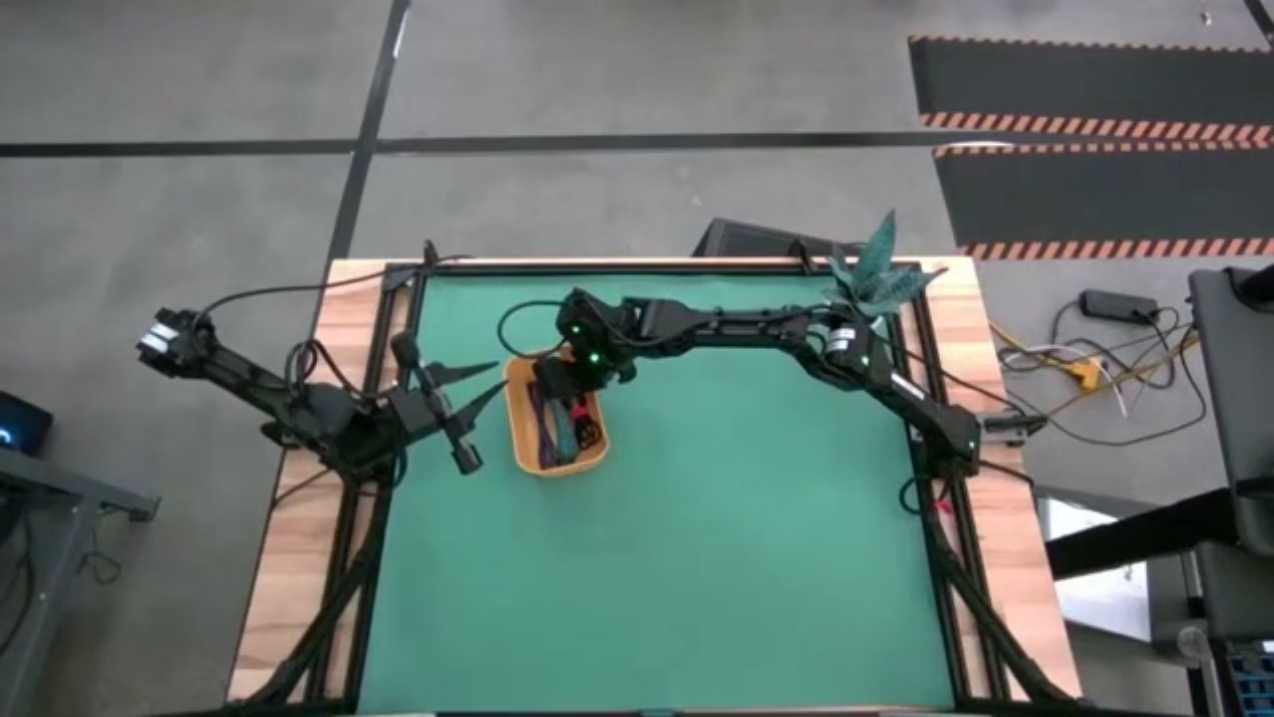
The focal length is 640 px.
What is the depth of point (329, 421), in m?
0.666
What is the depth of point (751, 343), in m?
0.800
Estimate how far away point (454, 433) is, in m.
0.753
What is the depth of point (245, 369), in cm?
77.3
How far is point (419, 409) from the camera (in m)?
0.694
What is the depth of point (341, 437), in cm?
69.2
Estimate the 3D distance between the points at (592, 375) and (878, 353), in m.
0.396
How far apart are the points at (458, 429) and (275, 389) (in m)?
0.234
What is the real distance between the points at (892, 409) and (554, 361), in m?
0.472
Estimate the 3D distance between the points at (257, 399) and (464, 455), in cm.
26.4
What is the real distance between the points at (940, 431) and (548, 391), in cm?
55.1
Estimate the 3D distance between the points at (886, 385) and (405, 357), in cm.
59.2
